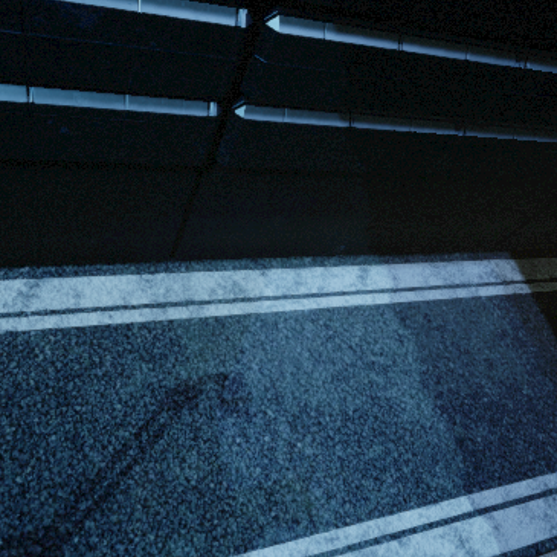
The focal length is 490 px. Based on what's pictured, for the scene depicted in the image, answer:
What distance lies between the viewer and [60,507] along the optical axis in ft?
16.7

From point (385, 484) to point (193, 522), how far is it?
250 centimetres

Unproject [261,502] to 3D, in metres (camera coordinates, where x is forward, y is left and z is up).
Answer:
(5.85, 0.22, -2.57)

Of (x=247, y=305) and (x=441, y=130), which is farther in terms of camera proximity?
(x=247, y=305)

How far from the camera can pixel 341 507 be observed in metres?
6.17

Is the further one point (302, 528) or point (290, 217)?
point (290, 217)

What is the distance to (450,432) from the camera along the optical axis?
724 centimetres

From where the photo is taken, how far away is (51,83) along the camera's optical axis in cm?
375

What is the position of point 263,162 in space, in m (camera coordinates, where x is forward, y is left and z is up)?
(5.10, 0.17, 1.24)

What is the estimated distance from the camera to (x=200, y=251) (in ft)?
22.4

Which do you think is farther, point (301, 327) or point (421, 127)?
point (301, 327)

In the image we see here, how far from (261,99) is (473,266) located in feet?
20.4

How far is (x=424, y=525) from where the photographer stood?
6446mm

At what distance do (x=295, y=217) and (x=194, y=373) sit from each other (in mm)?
2452

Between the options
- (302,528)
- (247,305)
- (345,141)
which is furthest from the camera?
(247,305)

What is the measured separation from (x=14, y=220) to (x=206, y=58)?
301cm

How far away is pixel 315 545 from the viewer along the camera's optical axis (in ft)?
19.2

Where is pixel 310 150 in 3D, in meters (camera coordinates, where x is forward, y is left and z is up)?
(5.12, -0.33, 1.37)

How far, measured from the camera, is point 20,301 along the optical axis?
233 inches

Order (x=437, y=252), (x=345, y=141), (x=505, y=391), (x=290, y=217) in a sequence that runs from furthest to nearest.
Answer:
(x=437, y=252), (x=505, y=391), (x=290, y=217), (x=345, y=141)

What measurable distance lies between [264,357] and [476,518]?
134 inches

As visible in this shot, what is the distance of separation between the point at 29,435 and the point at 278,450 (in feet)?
9.49

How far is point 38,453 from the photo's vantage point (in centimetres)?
523
